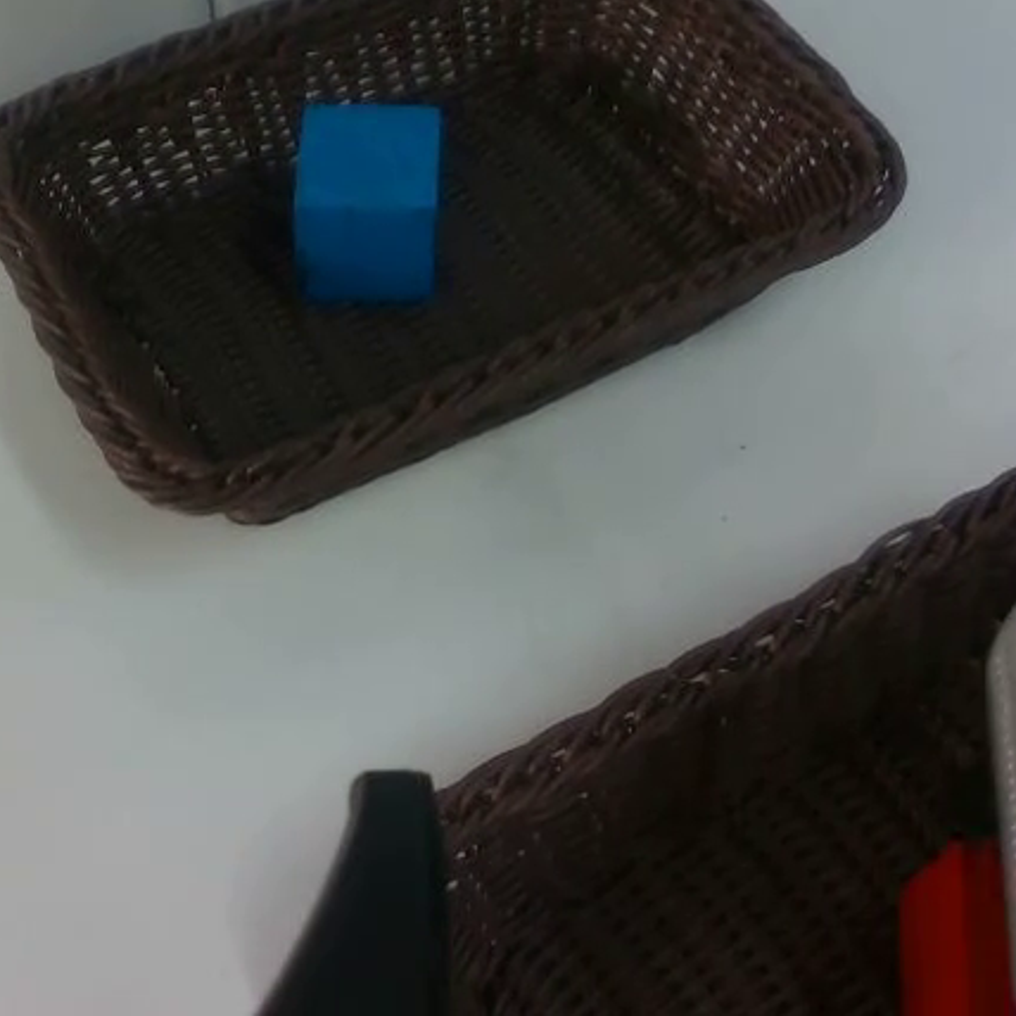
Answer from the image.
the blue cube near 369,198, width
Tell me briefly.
Roughly 1.9 inches.

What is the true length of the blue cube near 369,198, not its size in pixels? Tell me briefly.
About 2.7 inches.

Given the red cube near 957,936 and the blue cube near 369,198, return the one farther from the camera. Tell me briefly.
The farther one is the blue cube.

